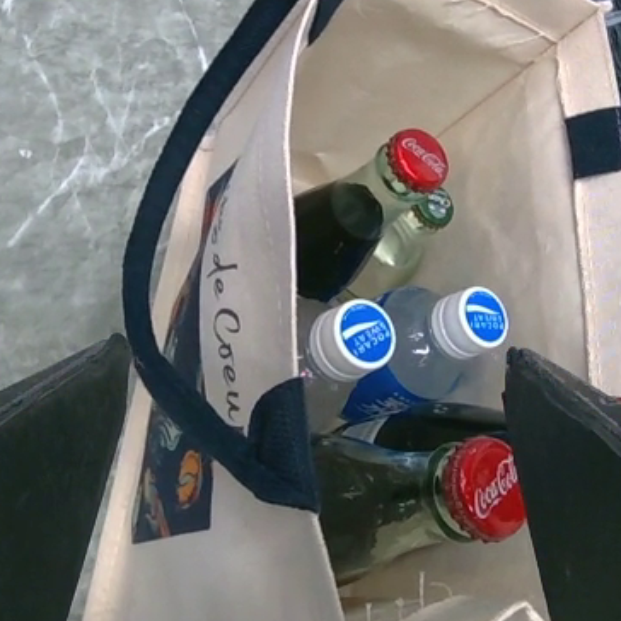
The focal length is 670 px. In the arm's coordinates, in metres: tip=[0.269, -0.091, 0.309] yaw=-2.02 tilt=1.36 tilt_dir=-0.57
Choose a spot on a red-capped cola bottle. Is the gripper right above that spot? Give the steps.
Red-capped cola bottle: pixel (345, 215)
Going straight down, the gripper lands at: (189, 430)
Error right in the image ~ 0.064 m
Error up in the image ~ 0.107 m
Image right, in the arm's axes = (cos(yaw), sin(yaw)) = (cos(-2.02), sin(-2.02)) = (-0.434, -0.901)
Image up, in the arm's axes = (-sin(yaw), cos(yaw)) = (0.901, -0.434)
Move = error right * image right + error up * image up = 0.064 * (-0.434, -0.901) + 0.107 * (0.901, -0.434) = (0.069, -0.104) m
Goal = tip + move = (0.269, -0.091) + (0.069, -0.104) = (0.338, -0.195) m
Distance to move = sqrt(0.069**2 + (-0.104)**2) = 0.125 m
Lined up (within 0.02 m)? 0.125 >= 0.02, so no
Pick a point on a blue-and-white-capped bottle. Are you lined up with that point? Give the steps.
Blue-and-white-capped bottle: pixel (442, 333)
Going straight down, the gripper lands at: (189, 430)
Error right in the image ~ 0.120 m
Error up in the image ~ 0.064 m
Image right, in the arm's axes = (cos(yaw), sin(yaw)) = (cos(-2.02), sin(-2.02)) = (-0.434, -0.901)
Image up, in the arm's axes = (-sin(yaw), cos(yaw)) = (0.901, -0.434)
Move = error right * image right + error up * image up = 0.120 * (-0.434, -0.901) + 0.064 * (0.901, -0.434) = (0.006, -0.136) m
Goal = tip + move = (0.269, -0.091) + (0.006, -0.136) = (0.275, -0.227) m
Distance to move = sqrt(0.006**2 + (-0.136)**2) = 0.136 m
Lined up (within 0.02 m)? 0.136 >= 0.02, so no
